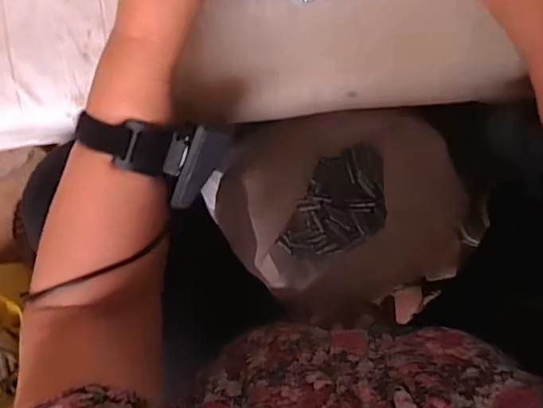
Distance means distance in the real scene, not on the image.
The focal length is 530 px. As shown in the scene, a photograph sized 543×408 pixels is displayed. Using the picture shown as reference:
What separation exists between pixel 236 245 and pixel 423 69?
1.243ft

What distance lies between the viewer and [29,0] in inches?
17.11

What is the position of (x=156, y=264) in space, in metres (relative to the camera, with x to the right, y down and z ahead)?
(-0.089, 0.047, 0.415)

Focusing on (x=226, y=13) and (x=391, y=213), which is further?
(x=391, y=213)

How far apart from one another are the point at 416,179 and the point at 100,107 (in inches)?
21.95

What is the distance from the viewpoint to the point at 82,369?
369mm

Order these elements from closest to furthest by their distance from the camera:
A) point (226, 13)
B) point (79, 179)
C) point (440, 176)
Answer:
point (79, 179) → point (226, 13) → point (440, 176)

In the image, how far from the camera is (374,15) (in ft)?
1.450

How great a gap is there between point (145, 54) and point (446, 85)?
24.7cm

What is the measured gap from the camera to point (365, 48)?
45.0cm

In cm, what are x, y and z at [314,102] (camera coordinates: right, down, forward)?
(3.8, -8.8, 46.4)

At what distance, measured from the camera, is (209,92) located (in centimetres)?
44.0

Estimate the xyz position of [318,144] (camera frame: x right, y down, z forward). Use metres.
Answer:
(0.068, -0.087, 0.785)

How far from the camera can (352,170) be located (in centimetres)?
91.8

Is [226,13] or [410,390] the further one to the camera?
[226,13]

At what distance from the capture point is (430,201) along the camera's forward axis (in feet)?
2.581

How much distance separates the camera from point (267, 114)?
18.18 inches

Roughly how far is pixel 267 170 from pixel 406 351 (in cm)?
42.6

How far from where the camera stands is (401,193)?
813 mm

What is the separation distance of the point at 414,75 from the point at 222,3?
16.9 cm

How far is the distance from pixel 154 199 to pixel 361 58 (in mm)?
212

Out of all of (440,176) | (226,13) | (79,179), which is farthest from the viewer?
(440,176)

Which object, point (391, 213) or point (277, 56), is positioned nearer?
point (277, 56)
